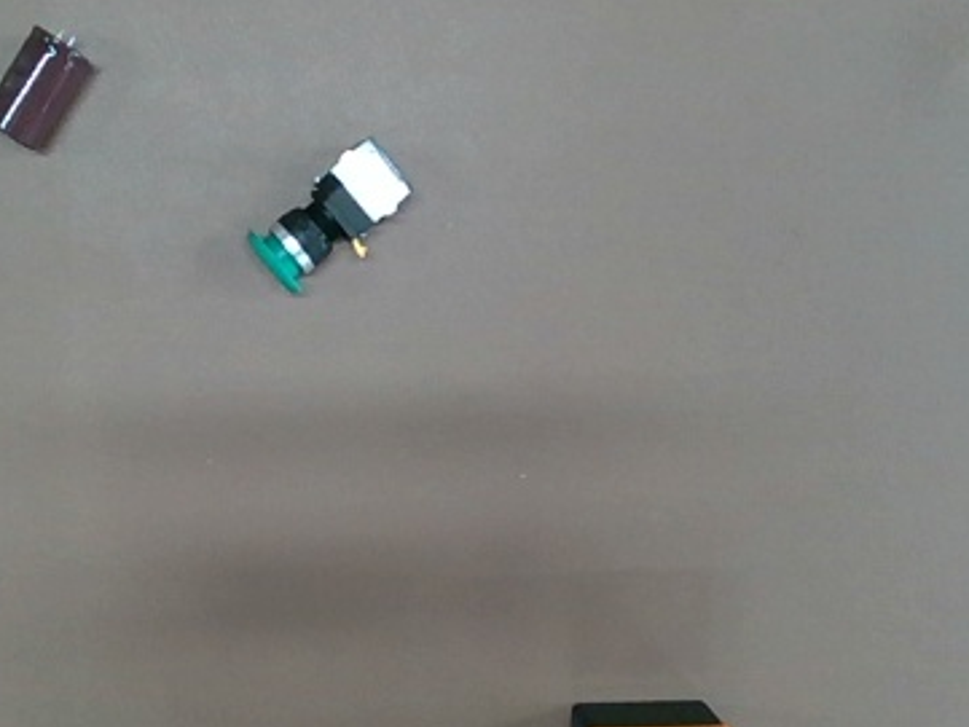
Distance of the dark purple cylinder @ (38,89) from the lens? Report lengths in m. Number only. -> 0.487
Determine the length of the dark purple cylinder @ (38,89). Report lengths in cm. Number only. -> 5.4
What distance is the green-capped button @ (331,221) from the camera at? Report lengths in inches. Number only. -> 19.8
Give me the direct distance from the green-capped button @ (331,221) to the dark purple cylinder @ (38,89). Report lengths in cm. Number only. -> 15.0
